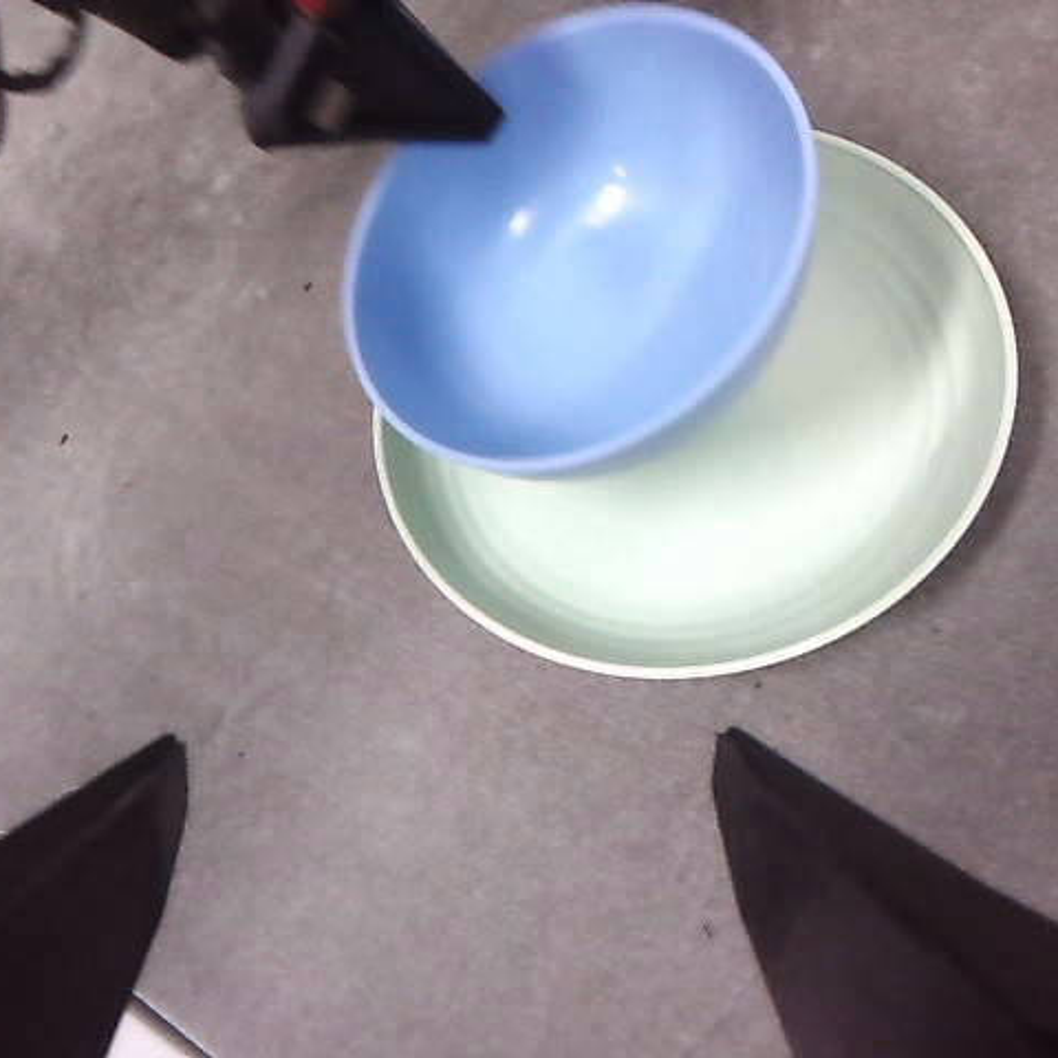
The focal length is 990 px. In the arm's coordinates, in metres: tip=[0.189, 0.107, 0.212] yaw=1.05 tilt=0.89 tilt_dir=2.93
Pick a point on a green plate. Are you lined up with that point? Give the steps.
Green plate: pixel (829, 530)
Where the gripper would land, going straight down: (678, 914)
Gap right in the image: about 0.057 m
Gap up in the image: about 0.108 m
Image right, in the arm's axes = (cos(yaw), sin(yaw)) = (cos(1.05), sin(1.05)) = (0.498, 0.867)
Image up, in the arm's axes = (-sin(yaw), cos(yaw)) = (-0.867, 0.498)
Move = gap right * image right + gap up * image up = 0.057 * (0.498, 0.867) + 0.108 * (-0.867, 0.498) = (-0.065, 0.103) m
Target = tip + move = (0.189, 0.107) + (-0.065, 0.103) = (0.124, 0.210) m
Length of the move = sqrt((-0.065)^2 + 0.103^2) = 0.122 m
Lined up (within 0.02 m)? 0.122 >= 0.02, so no
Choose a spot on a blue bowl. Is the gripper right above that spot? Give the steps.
Blue bowl: pixel (583, 239)
Where the gripper would land, going straight down: (678, 914)
Gap right in the image: about -0.004 m
Gap up in the image: about 0.203 m
Image right, in the arm's axes = (cos(yaw), sin(yaw)) = (cos(1.05), sin(1.05)) = (0.498, 0.867)
Image up, in the arm's axes = (-sin(yaw), cos(yaw)) = (-0.867, 0.498)
Move = gap right * image right + gap up * image up = -0.004 * (0.498, 0.867) + 0.203 * (-0.867, 0.498) = (-0.178, 0.098) m
Target = tip + move = (0.189, 0.107) + (-0.178, 0.098) = (0.011, 0.205) m
Length of the move = sqrt((-0.178)^2 + 0.098^2) = 0.203 m
Lined up (within 0.02 m)? 0.203 >= 0.02, so no
